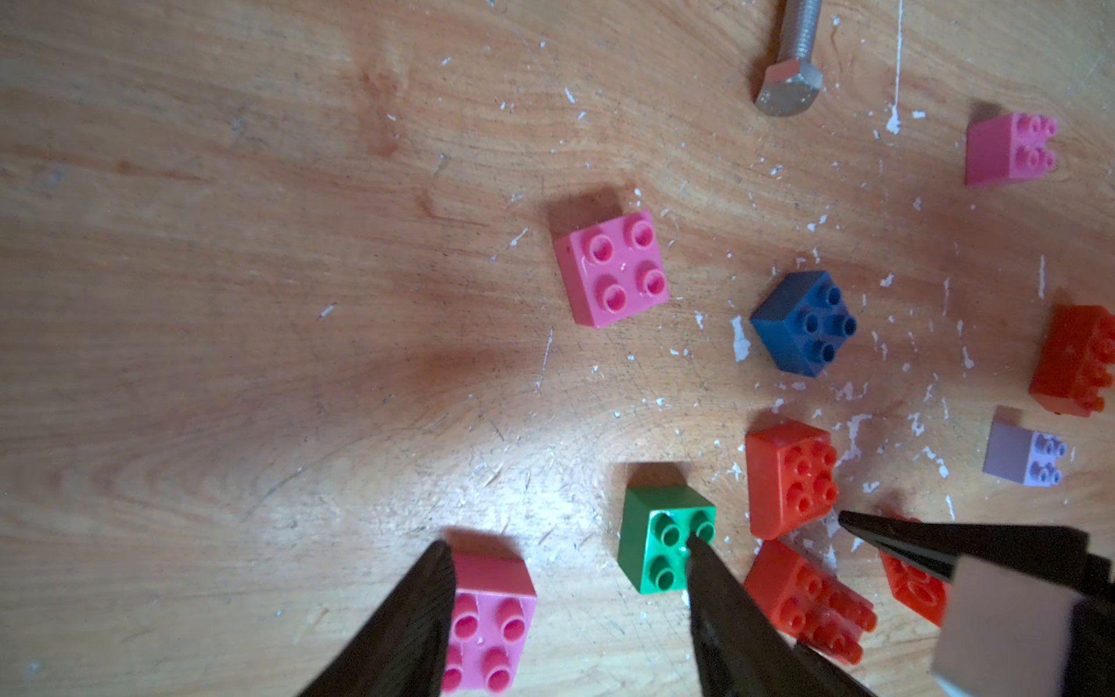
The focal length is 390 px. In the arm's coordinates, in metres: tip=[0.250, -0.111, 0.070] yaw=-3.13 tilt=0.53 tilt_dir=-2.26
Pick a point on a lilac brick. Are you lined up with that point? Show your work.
Lilac brick: at (1024, 453)
Going straight down, the gripper lands at: (510, 471)
Error right in the picture ≈ 0.317 m
Error up in the picture ≈ -0.030 m (measured parallel to the ground, though from here the point appears above the landing spot)
Picture right, in the arm's axes = (cos(yaw), sin(yaw)) = (cos(-3.13), sin(-3.13)) = (-1.000, -0.012)
Picture up, in the arm's axes = (-sin(yaw), cos(yaw)) = (0.012, -1.000)
Move = error right × picture right + error up × picture up = 0.317 × (-1.000, -0.012) + (-0.030) × (0.012, -1.000) = (-0.317, 0.026) m
Target = tip + move = (0.250, -0.111) + (-0.317, 0.026) = (-0.067, -0.085) m
Distance to move = √((-0.317)² + 0.026²) = 0.318 m
Lined up (within 0.02 m)? 0.318 ≥ 0.02, so no
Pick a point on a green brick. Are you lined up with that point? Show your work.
Green brick: at (664, 512)
Going straight down, the gripper lands at: (510, 471)
Error right in the picture ≈ 0.055 m
Error up in the picture ≈ -0.016 m
Picture right, in the arm's axes = (cos(yaw), sin(yaw)) = (cos(-3.13), sin(-3.13)) = (-1.000, -0.012)
Picture up, in the arm's axes = (-sin(yaw), cos(yaw)) = (0.012, -1.000)
Move = error right × picture right + error up × picture up = 0.055 × (-1.000, -0.012) + (-0.016) × (0.012, -1.000) = (-0.055, 0.015) m
Target = tip + move = (0.250, -0.111) + (-0.055, 0.015) = (0.195, -0.096) m
Distance to move = √((-0.055)² + 0.015²) = 0.057 m
Lined up (within 0.02 m)? 0.057 ≥ 0.02, so no
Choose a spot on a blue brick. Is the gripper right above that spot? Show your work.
Blue brick: at (803, 323)
Going straight down, the gripper lands at: (510, 471)
Error right in the picture ≈ 0.119 m
Error up in the picture ≈ 0.051 m
Picture right, in the arm's axes = (cos(yaw), sin(yaw)) = (cos(-3.13), sin(-3.13)) = (-1.000, -0.012)
Picture up, in the arm's axes = (-sin(yaw), cos(yaw)) = (0.012, -1.000)
Move = error right × picture right + error up × picture up = 0.119 × (-1.000, -0.012) + 0.051 × (0.012, -1.000) = (-0.118, -0.052) m
Target = tip + move = (0.250, -0.111) + (-0.118, -0.052) = (0.132, -0.163) m
Distance to move = √((-0.118)² + (-0.052)²) = 0.129 m
Lined up (within 0.02 m)? 0.129 ≥ 0.02, so no
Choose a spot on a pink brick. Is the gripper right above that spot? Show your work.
Pink brick: at (610, 257)
Going straight down, the gripper lands at: (510, 471)
Error right in the picture ≈ 0.030 m
Error up in the picture ≈ 0.073 m
Picture right, in the arm's axes = (cos(yaw), sin(yaw)) = (cos(-3.13), sin(-3.13)) = (-1.000, -0.012)
Picture up, in the arm's axes = (-sin(yaw), cos(yaw)) = (0.012, -1.000)
Move = error right × picture right + error up × picture up = 0.030 × (-1.000, -0.012) + 0.073 × (0.012, -1.000) = (-0.029, -0.073) m
Target = tip + move = (0.250, -0.111) + (-0.029, -0.073) = (0.221, -0.184) m
Distance to move = √((-0.029)² + (-0.073)²) = 0.079 m
Lined up (within 0.02 m)? 0.079 ≥ 0.02, so no
